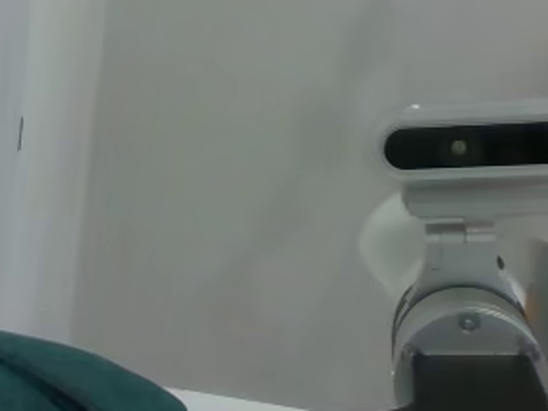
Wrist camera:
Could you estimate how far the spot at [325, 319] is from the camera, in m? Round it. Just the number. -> 1.77
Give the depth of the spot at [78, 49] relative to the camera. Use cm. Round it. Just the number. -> 156
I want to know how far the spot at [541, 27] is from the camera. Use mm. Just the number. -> 1744
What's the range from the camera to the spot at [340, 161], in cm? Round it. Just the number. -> 175
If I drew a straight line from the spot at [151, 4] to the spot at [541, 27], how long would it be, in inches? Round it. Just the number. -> 22
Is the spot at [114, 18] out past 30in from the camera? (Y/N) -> Y
